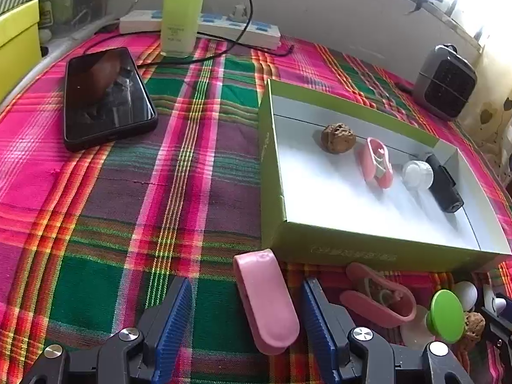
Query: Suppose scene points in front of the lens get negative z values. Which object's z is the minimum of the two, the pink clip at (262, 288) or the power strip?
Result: the power strip
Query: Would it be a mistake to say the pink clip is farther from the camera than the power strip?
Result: yes
